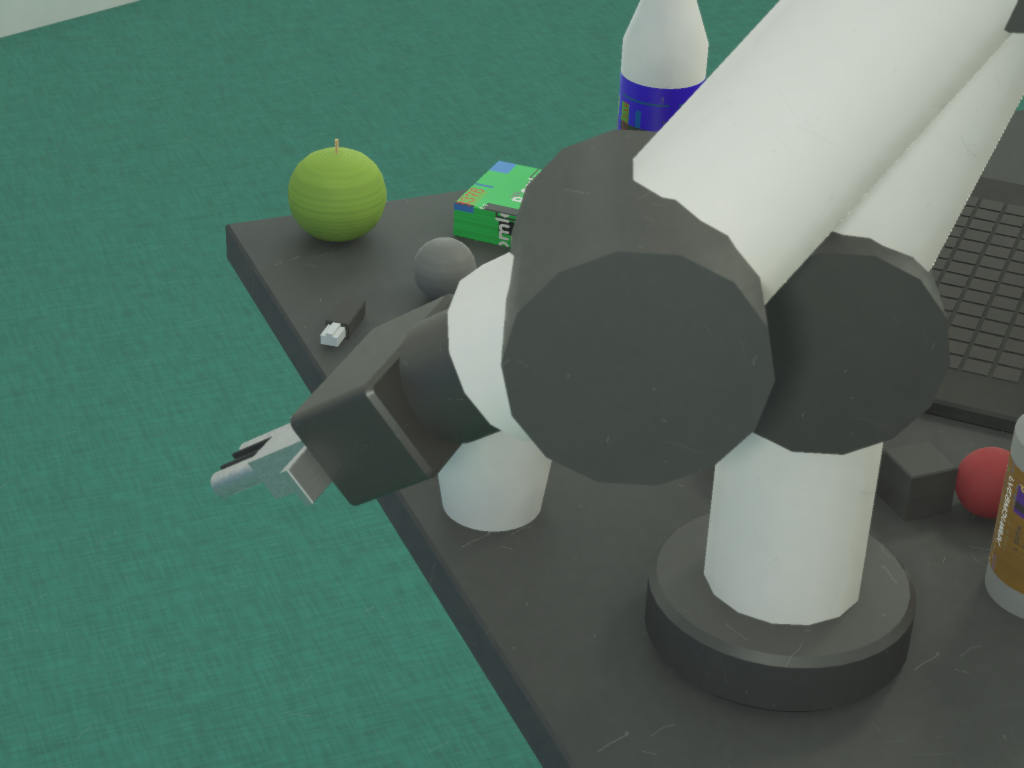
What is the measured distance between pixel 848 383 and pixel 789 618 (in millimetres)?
148

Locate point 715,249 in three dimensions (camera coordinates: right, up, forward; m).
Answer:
(0.077, 0.051, 0.738)

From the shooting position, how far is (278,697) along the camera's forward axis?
2.307 m

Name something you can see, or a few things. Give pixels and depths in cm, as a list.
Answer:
- ball [442, 266]: 128.4 cm

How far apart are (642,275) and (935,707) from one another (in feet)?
1.168

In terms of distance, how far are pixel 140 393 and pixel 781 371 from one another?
212.9 cm

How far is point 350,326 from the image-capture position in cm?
125.9

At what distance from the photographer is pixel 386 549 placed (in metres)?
2.572

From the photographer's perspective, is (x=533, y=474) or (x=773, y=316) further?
(x=533, y=474)

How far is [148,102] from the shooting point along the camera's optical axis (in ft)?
12.575

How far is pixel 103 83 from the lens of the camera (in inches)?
153.86

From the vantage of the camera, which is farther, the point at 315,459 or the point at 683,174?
the point at 315,459

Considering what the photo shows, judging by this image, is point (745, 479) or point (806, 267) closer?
point (806, 267)

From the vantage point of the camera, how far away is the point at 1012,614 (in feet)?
3.393

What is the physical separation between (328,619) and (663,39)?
1272 millimetres

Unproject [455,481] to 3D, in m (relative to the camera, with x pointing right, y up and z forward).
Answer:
(-0.031, -0.054, 1.069)

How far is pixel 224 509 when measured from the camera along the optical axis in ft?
8.655

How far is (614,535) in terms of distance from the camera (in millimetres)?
1084
